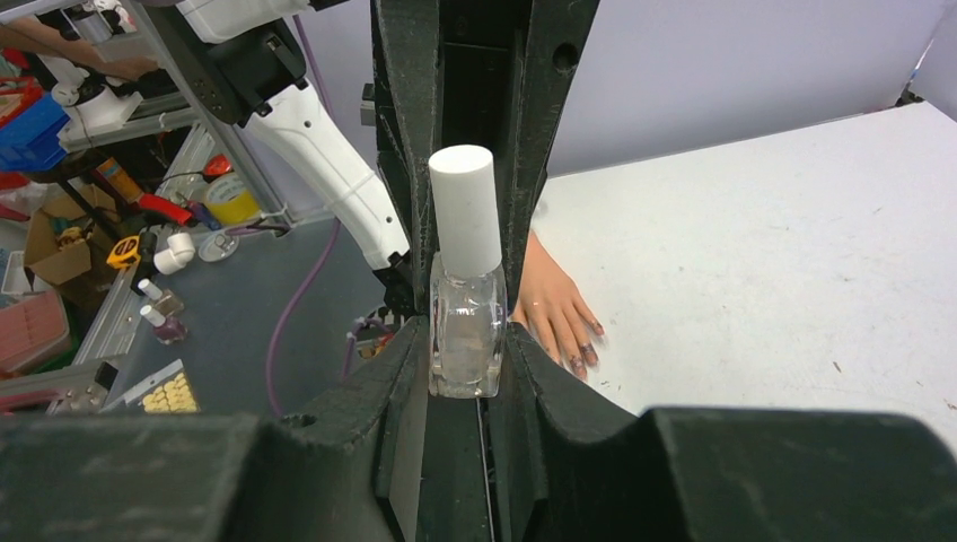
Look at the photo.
Query: If the picture loses rows of pixels from its top, does the white cap near (463, 163) outlast the bottle near (466, 285)?
Result: No.
Query: In OpenGL-style texture coordinates with v = 0 at the bottom of the image, which has the smaller v, the white cap near (463, 163) or the bottle near (466, 285)?
Result: The bottle.
